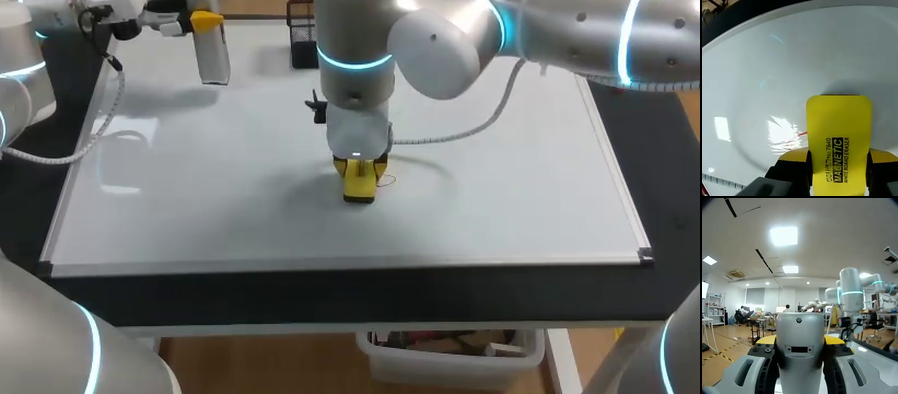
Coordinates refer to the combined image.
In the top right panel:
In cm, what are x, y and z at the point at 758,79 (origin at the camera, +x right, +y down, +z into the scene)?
(-5.0, -2.0, 14.6)

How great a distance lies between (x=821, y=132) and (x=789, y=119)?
5.4 cm

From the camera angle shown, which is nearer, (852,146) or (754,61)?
(852,146)

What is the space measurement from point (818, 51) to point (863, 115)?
3.07 inches

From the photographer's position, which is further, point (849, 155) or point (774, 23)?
point (774, 23)

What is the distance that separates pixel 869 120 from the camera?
0.252ft

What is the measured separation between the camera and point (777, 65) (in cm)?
13.7

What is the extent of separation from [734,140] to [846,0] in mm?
229

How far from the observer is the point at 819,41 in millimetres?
122

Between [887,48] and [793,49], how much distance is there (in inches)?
3.87

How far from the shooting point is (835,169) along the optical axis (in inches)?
3.34

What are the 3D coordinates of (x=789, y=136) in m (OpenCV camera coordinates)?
(-0.013, 0.040, 0.135)

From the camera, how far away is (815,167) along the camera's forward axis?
0.090 metres

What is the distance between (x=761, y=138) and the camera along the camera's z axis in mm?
147

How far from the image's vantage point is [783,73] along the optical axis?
5.32 inches

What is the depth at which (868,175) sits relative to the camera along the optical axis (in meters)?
0.067

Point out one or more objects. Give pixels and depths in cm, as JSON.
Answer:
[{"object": "eraser", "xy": [840, 149], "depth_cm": 8.3}]
